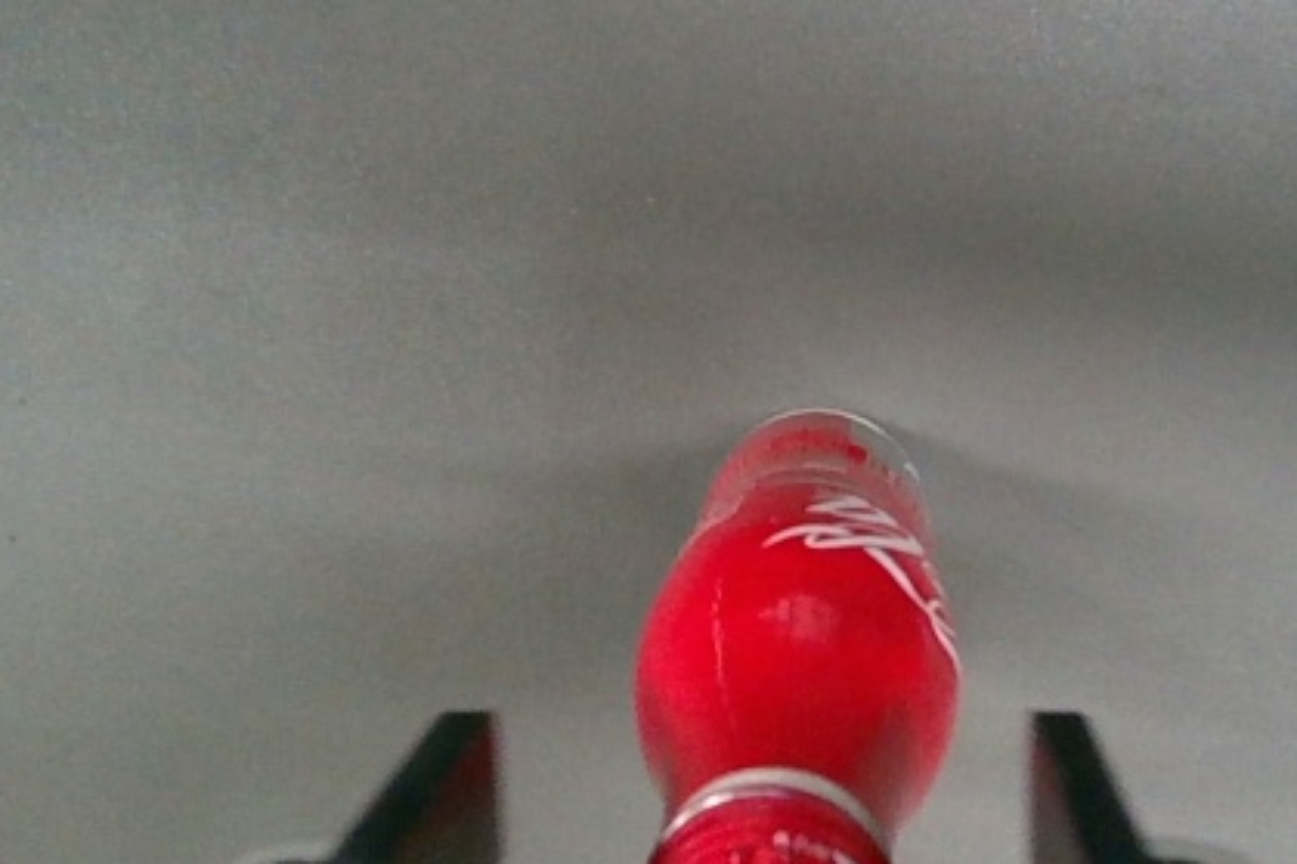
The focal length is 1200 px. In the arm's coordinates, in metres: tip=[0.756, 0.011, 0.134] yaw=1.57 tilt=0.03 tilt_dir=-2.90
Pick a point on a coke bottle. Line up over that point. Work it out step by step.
Coke bottle: at (787, 673)
Where the gripper would land: (747, 758)
Error right in the picture ~ 0.006 m
Error up in the picture ~ 0.013 m
Picture right, in the arm's axes = (cos(yaw), sin(yaw)) = (cos(1.57), sin(1.57)) = (0.001, 1.000)
Picture up, in the arm's axes = (-sin(yaw), cos(yaw)) = (-1.000, 0.001)
Move = error right * picture right + error up * picture up = 0.006 * (0.001, 1.000) + 0.013 * (-1.000, 0.001) = (-0.013, 0.006) m
Goal = tip + move = (0.756, 0.011) + (-0.013, 0.006) = (0.743, 0.017) m
Distance to move = sqrt((-0.013)**2 + 0.006**2) = 0.014 m
Lined up before moving (within 0.02 m)? 0.014 < 0.02, so yes
